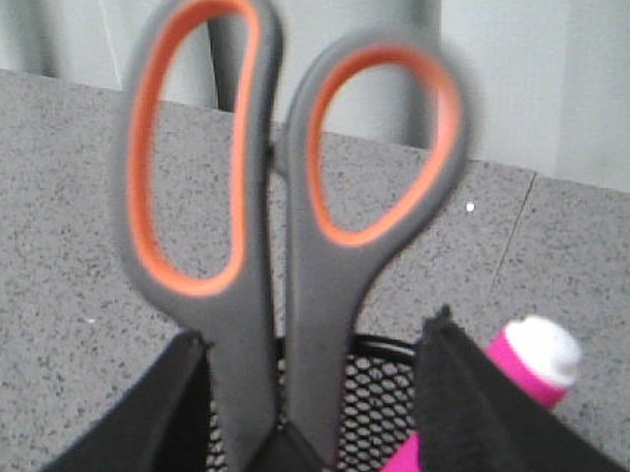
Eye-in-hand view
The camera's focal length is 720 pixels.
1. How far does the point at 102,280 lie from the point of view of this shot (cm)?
34.0 cm
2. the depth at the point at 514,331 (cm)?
14.8 cm
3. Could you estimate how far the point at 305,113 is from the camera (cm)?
14.6 cm
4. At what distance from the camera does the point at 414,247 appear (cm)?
36.0 cm
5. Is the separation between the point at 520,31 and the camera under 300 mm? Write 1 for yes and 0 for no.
0
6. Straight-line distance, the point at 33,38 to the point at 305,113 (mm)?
479 mm
